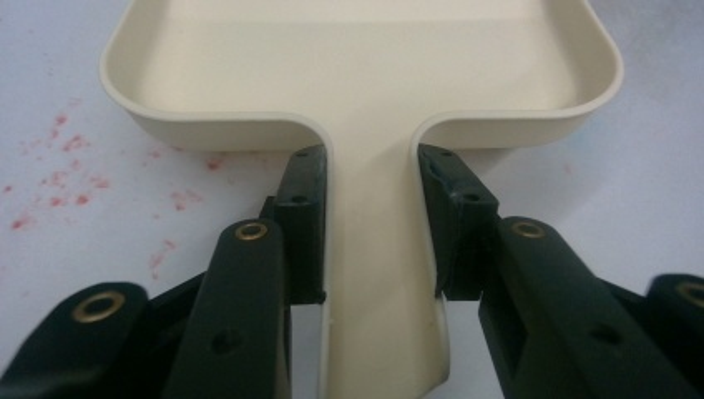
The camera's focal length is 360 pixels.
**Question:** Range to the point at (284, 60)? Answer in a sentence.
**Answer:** The camera is separated from the point at (284, 60) by 14.2 cm.

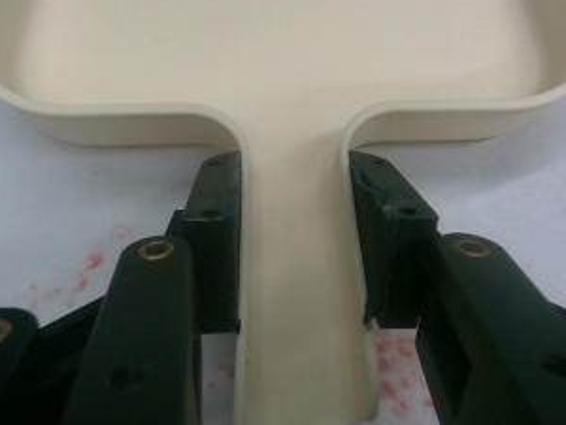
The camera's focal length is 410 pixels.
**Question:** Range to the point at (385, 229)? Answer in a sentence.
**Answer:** The camera is separated from the point at (385, 229) by 7.3 cm.

